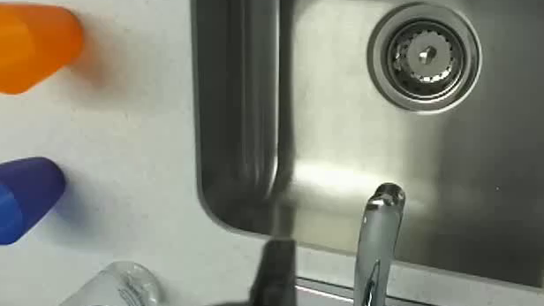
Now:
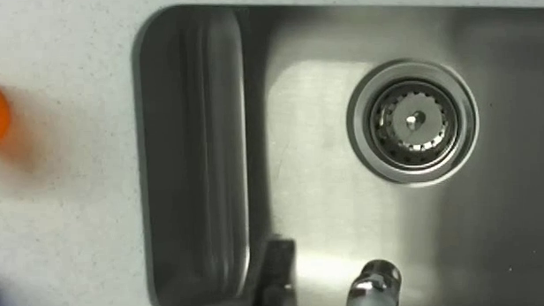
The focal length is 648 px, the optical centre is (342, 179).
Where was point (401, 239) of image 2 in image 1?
[406, 157]
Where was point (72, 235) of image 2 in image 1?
[135, 141]
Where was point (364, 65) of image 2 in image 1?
[385, 4]
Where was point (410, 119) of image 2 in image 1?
[422, 55]
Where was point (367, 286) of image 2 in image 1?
[380, 202]
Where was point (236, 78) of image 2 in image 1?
[272, 10]
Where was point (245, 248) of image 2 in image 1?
[274, 158]
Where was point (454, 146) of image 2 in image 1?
[459, 81]
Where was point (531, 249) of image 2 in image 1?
[516, 173]
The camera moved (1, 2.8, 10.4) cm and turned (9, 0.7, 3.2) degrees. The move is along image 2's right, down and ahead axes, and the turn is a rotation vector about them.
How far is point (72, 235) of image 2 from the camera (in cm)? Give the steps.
Same point in image 1: (135, 141)
Lens distortion: small
With the camera's turn undone = (135, 141) rotated by (-9, -0.7, -3.2) degrees = (126, 255)
Shift in x = 126 - 72 = 54 px
Pixels from centre = 126 - 342 = -216 px
Depth = (focal length × move right - pixels from centre × move ahead) / shift = (648 × 1 - (-216) × 10.4) / 54 = (648 - (-2246.4)) / 54 = 2894.4 / 54 = 53.6 cm
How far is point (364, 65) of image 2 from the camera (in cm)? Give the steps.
Same point in image 1: (385, 4)
Lens distortion: small
With the camera's turn undone = (385, 4) rotated by (-9, -0.7, -3.2) degrees = (369, 108)
Shift in y = 108 - 65 = 43 px
Pixels from centre = 108 - 179 = -71 px
Depth = (focal length × move down - pixels from centre × move ahead) / shift = (648 × 2.8 - (-71) × 10.4) / 43 = (1814.4 - (-738.4)) / 43 = 2552.8 / 43 = 59.4 cm
